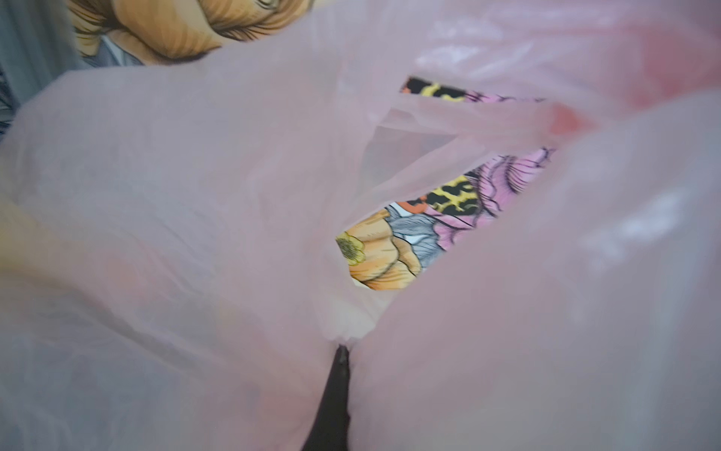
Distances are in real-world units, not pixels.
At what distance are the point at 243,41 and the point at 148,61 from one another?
0.112 metres

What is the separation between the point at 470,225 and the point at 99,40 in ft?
1.329

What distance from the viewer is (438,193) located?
0.254 m

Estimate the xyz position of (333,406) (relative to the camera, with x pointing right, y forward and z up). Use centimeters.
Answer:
(-0.5, 6.4, -4.5)

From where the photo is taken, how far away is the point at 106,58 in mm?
253

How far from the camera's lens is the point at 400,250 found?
0.320 m

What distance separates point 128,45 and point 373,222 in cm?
29.0

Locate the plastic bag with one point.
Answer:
[175, 195]

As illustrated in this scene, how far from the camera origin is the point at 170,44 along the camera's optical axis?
228mm

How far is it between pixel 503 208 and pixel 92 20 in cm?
41.8

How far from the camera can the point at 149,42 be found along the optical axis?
0.232 metres

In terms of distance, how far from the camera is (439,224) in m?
0.278

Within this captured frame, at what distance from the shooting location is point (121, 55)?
9.71 inches

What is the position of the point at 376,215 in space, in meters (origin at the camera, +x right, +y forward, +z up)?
(0.028, 0.294, 0.002)

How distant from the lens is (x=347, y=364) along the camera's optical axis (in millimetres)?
77
